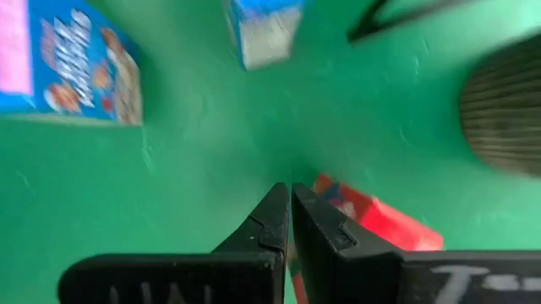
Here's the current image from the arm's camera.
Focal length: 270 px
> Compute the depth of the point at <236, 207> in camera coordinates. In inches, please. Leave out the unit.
9.8
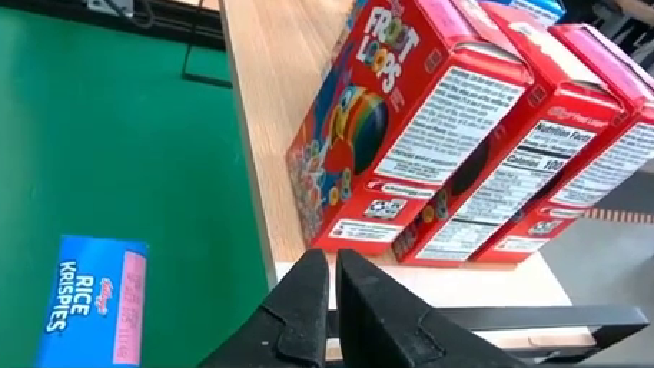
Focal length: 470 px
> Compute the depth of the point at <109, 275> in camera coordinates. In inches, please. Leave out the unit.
8.0
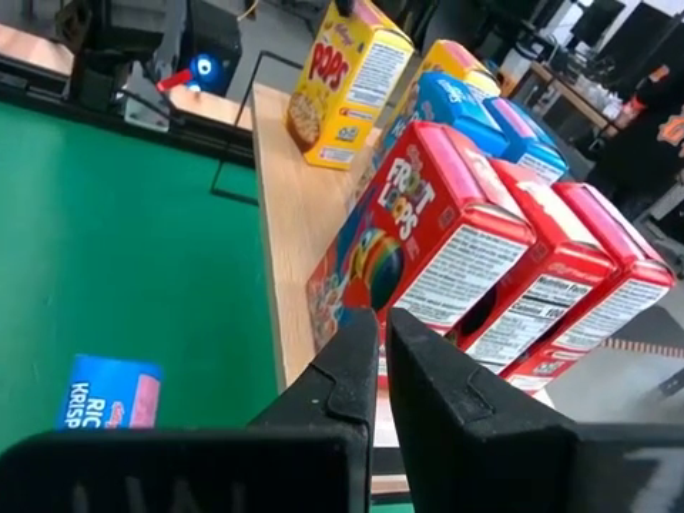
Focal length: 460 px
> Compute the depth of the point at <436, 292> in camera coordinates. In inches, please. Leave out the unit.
7.8
